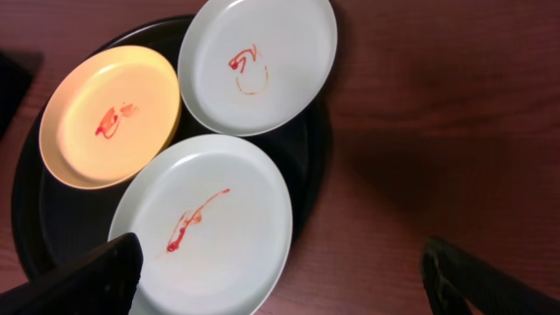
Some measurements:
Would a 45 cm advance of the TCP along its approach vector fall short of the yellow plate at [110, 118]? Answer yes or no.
no
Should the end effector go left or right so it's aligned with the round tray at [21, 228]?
left
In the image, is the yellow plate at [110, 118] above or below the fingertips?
above
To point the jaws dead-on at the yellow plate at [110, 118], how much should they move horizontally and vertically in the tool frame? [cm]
left 20.8 cm, then down 3.1 cm
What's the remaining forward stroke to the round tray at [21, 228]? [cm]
17.7 cm
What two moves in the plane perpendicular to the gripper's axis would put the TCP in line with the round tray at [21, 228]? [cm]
left 28.6 cm, then down 13.2 cm
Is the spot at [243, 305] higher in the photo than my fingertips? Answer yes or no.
no
